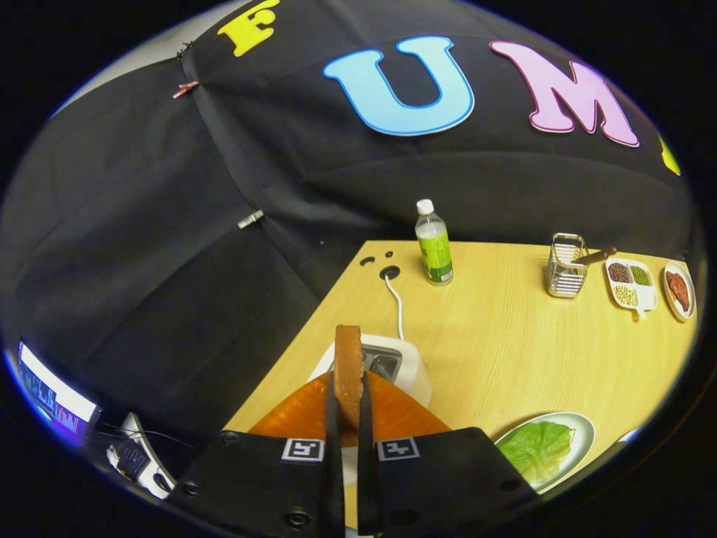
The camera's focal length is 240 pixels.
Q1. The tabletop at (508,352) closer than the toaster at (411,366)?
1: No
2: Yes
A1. 1: No

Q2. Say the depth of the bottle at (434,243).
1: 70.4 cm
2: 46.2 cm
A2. 2: 46.2 cm

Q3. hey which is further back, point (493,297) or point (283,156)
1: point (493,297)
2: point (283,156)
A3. 2: point (283,156)

